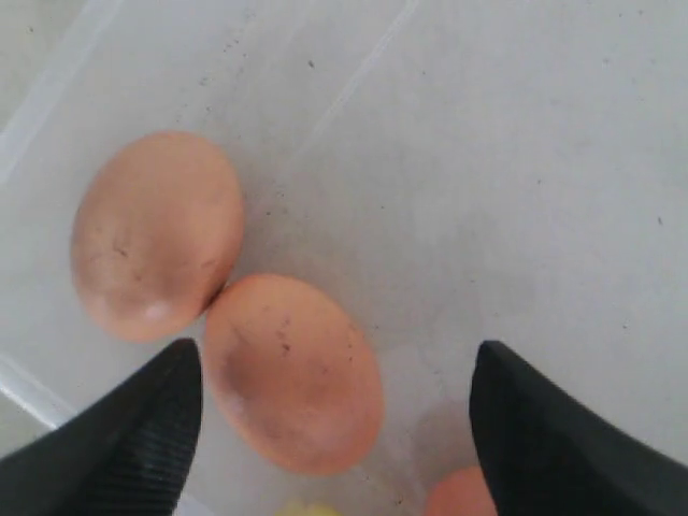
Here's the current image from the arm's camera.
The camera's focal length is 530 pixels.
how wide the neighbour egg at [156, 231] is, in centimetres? It's about 4.2 cm across.
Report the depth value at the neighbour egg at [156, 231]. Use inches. It's 5.1 in away.
